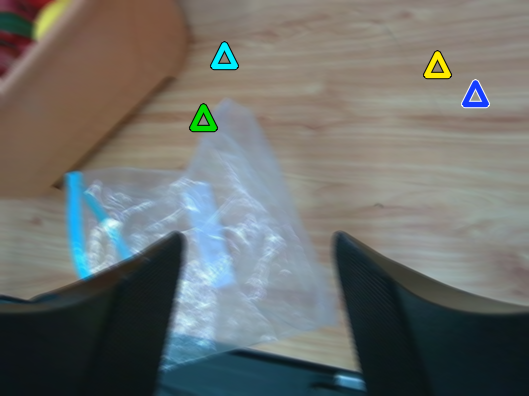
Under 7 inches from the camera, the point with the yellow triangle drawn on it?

no

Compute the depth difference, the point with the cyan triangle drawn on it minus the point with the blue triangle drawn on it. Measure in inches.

3.5 inches

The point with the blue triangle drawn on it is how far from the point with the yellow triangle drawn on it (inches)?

1.8 inches

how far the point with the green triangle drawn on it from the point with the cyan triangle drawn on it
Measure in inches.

3.2 inches

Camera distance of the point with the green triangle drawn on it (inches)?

15.5 inches

